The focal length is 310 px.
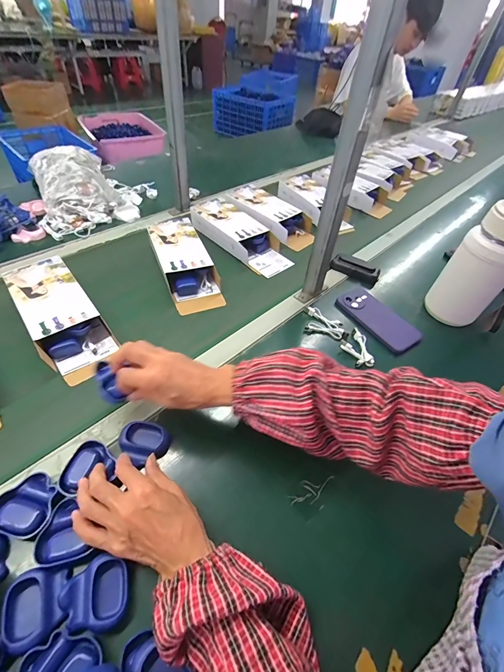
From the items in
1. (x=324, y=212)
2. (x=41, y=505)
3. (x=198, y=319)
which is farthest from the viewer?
(x=198, y=319)

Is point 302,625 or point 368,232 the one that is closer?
point 302,625

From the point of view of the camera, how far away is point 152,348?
38.6 centimetres

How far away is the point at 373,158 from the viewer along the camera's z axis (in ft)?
3.584

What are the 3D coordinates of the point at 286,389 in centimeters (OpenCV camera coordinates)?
(3.9, 6.1, 35.4)

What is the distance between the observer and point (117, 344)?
51.9 centimetres

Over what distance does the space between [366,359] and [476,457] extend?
0.296 metres

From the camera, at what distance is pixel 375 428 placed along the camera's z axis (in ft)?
1.079

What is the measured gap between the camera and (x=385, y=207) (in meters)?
0.938

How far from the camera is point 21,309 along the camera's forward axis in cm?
48.0

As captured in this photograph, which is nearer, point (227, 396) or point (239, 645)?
point (239, 645)

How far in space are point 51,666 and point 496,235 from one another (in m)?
0.739

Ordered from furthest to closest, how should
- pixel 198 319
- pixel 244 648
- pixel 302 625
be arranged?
pixel 198 319 → pixel 302 625 → pixel 244 648

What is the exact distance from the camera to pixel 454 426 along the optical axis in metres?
0.260

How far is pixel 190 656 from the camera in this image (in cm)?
26.2

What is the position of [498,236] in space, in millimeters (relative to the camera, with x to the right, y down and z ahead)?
(383, -155, 479)

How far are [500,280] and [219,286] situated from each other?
48.7cm

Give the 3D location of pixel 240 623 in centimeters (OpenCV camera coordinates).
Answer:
(-1.0, 24.7, 26.5)

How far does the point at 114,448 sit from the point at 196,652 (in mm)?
227

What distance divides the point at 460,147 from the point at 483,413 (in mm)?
1457

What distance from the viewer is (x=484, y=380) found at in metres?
0.685

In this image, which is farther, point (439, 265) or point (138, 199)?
point (138, 199)

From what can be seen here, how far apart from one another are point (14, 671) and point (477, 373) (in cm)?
83.6
